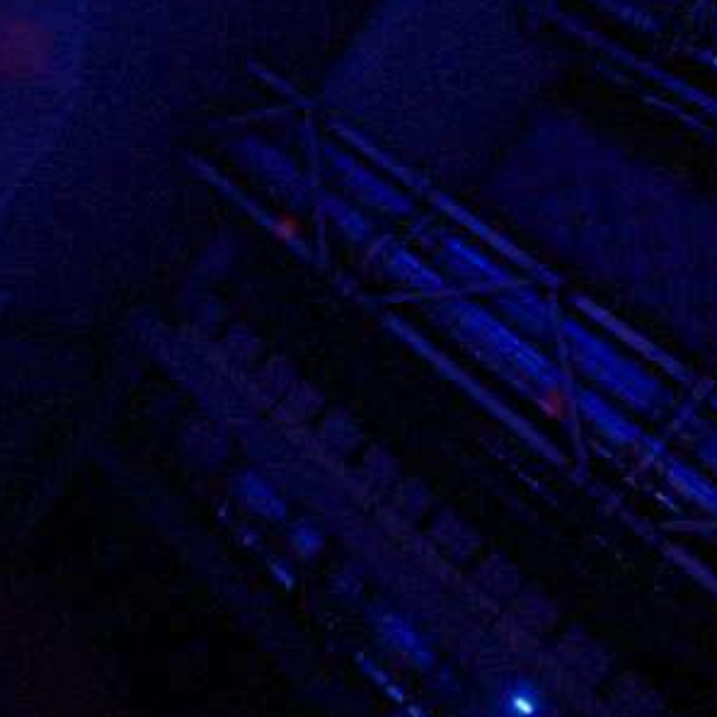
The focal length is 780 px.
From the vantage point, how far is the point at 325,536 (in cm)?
1399

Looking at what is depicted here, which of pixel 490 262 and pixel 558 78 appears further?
pixel 558 78

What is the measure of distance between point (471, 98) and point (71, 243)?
8.24 m

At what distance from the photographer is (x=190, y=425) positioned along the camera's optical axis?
15.1 m

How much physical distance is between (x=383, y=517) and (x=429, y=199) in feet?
17.3

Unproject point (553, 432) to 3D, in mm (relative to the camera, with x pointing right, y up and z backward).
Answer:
(3101, -1118, -12178)

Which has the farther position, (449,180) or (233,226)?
(449,180)

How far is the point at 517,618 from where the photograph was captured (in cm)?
1218

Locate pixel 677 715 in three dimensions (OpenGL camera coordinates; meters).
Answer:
(4.57, -5.04, -11.20)

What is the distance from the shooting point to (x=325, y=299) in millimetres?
15216

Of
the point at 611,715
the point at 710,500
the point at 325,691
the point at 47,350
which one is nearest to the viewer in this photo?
the point at 710,500

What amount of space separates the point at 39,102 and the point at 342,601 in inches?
368

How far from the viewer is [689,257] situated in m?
14.6

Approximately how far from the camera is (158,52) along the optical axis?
1189 centimetres

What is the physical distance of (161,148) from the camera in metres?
13.3

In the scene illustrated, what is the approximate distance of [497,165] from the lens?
1624 centimetres

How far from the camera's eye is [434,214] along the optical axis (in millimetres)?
12750

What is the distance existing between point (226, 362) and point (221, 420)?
1062 mm

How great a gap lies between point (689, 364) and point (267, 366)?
791 centimetres

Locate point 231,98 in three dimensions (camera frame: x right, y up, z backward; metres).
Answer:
(-2.25, 4.71, -13.71)

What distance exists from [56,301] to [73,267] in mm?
724

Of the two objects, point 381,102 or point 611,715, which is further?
point 381,102

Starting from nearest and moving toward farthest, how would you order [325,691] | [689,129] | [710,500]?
[710,500] < [325,691] < [689,129]
